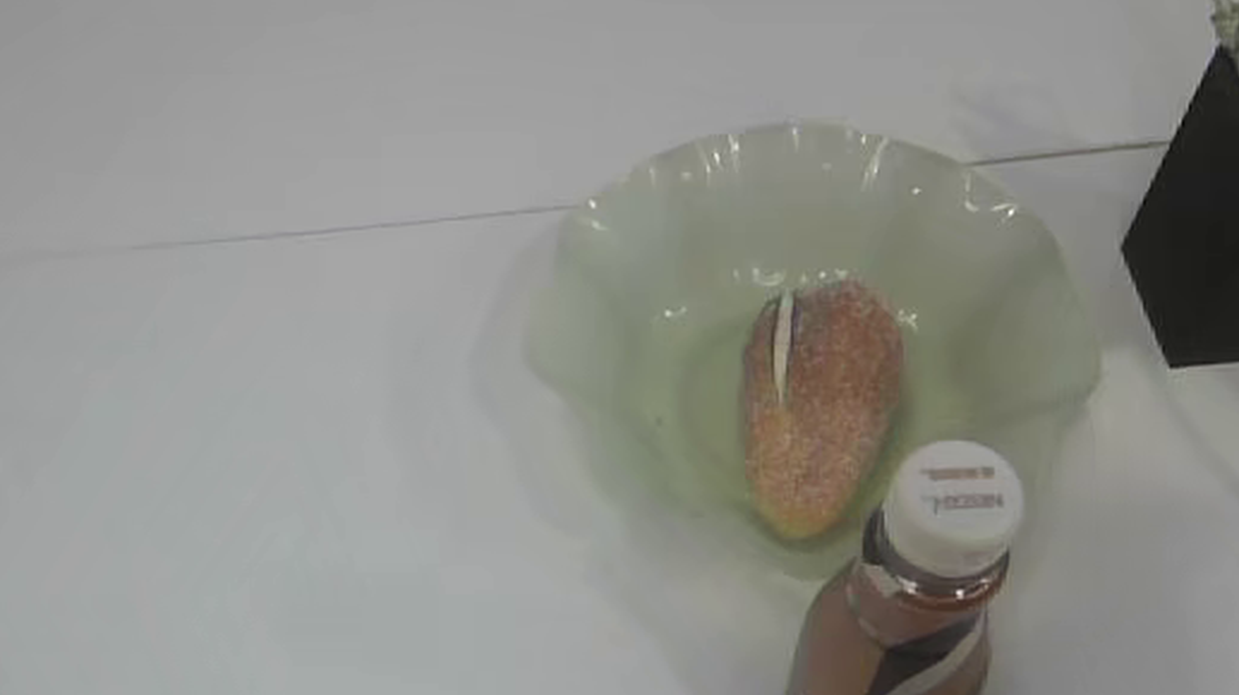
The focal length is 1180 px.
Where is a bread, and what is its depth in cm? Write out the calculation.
Pixel: (818, 370)
Endpoints: (823, 286), (823, 530)
Apparent size = 530 − 286 = 244 px
True size ≈ 9.8 cm
Depth = focal length × true size / apparent size = 1180 × 9.8 / 244 = 47.4 cm
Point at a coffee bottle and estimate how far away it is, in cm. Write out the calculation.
Pixel: (892, 653)
Endpoints: (843, 568), (988, 648)
Apparent size = √((988 − 843)² + (648 − 568)²) = 166 px
True size ≈ 4.6 cm
Depth = focal length × true size / apparent size = 1180 × 4.6 / 166 = 32.7 cm
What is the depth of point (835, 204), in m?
0.523
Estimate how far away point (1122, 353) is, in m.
0.511
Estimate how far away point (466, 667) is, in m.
0.448
